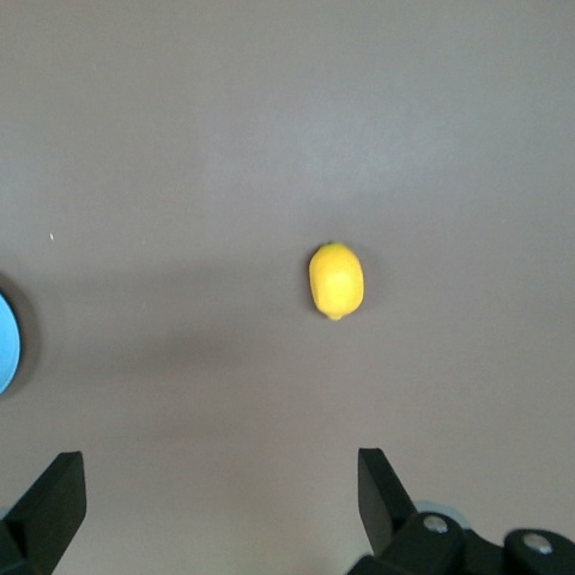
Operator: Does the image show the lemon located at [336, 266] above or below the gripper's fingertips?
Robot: above
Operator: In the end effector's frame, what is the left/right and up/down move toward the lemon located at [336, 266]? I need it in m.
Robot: 0.109m to the right and 0.043m up
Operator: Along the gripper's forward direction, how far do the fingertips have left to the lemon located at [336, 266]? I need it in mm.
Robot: 369mm
